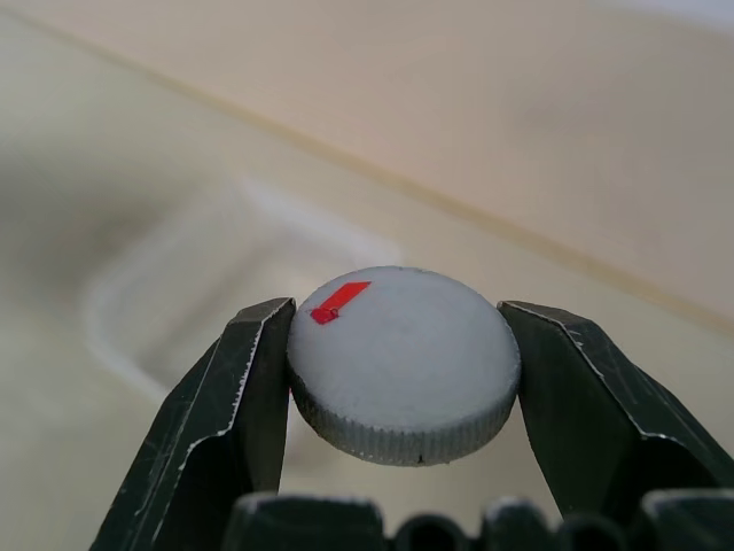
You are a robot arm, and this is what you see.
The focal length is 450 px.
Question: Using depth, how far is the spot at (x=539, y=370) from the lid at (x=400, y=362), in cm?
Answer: 2.6 cm

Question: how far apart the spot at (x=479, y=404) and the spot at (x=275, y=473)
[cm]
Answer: 3.6 cm

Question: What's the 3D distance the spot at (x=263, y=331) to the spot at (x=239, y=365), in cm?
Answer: 1.1 cm

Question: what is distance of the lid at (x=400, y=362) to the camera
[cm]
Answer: 8.3 cm

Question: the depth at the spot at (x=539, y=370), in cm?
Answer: 8.3 cm

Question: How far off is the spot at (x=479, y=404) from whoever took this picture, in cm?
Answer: 7.8 cm

